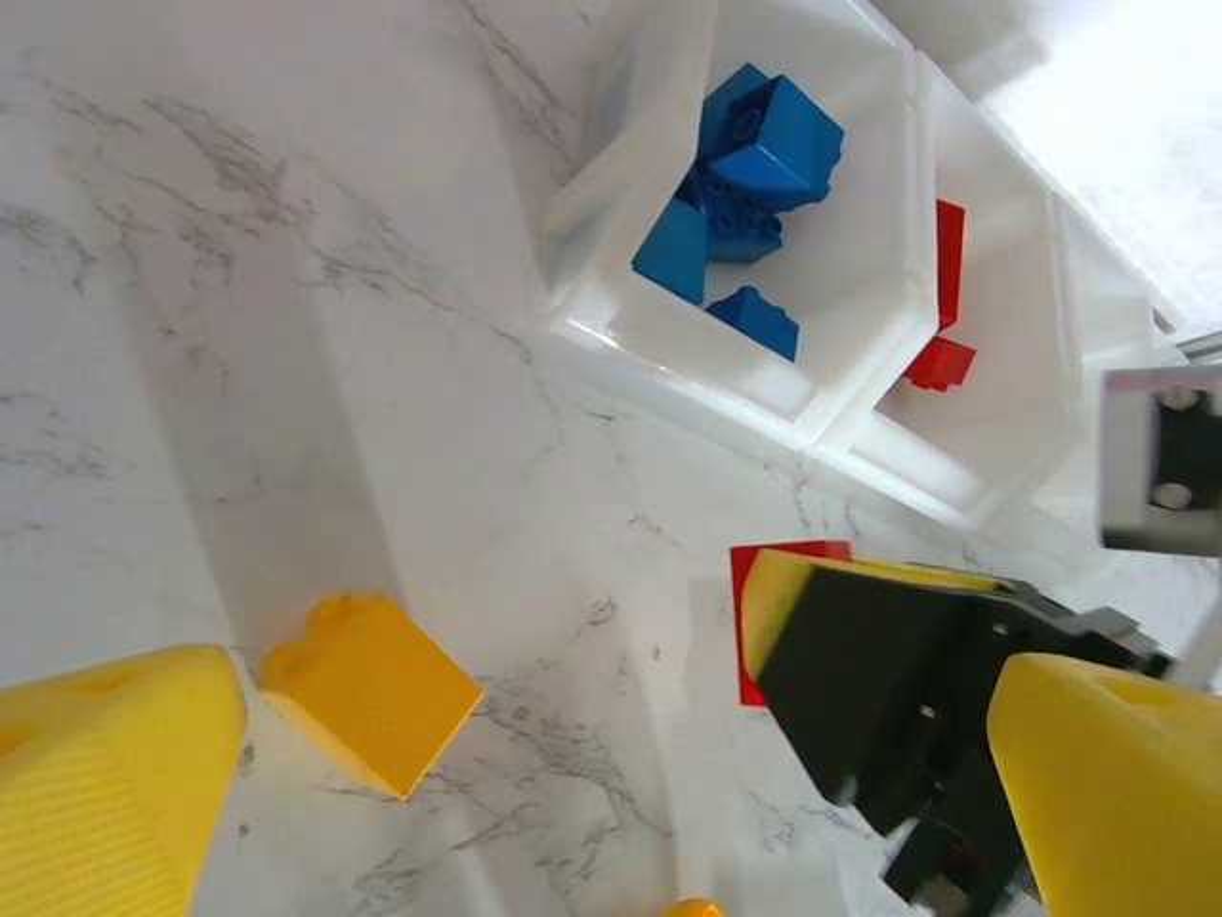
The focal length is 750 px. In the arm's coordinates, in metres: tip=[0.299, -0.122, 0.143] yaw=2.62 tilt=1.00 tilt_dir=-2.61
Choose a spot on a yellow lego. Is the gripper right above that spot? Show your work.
Yellow lego: at (371, 688)
Going straight down, the gripper lands at: (347, 684)
Gap right in the image: about 0.006 m
Gap up in the image: about -0.001 m
Image right, in the arm's axes = (cos(yaw), sin(yaw)) = (cos(2.62), sin(2.62)) = (-0.867, 0.498)
Image up, in the arm's axes = (-sin(yaw), cos(yaw)) = (-0.498, -0.867)
Move = gap right * image right + gap up * image up = 0.006 * (-0.867, 0.498) + (-0.001) * (-0.498, -0.867) = (-0.005, 0.004) m
Target = tip + move = (0.299, -0.122) + (-0.005, 0.004) = (0.294, -0.118) m
Length of the move = sqrt((-0.005)^2 + 0.004^2) = 0.006 m
Lined up (within 0.02 m)? 0.006 < 0.02, so yes
